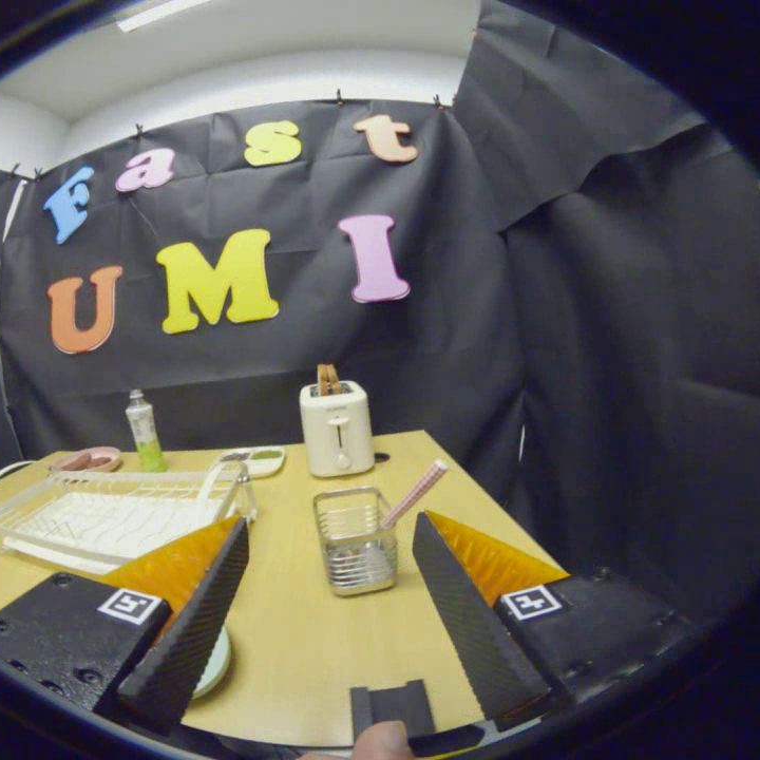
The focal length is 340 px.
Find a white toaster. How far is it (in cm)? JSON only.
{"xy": [336, 428], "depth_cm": 58.7}
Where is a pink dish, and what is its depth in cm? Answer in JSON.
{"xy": [91, 459], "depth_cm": 73.3}
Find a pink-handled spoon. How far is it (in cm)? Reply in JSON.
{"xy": [416, 493], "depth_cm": 25.8}
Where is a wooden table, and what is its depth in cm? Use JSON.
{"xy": [302, 634], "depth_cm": 21.9}
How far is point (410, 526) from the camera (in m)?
0.395
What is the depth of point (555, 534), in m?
0.682
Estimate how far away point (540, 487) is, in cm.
78.6
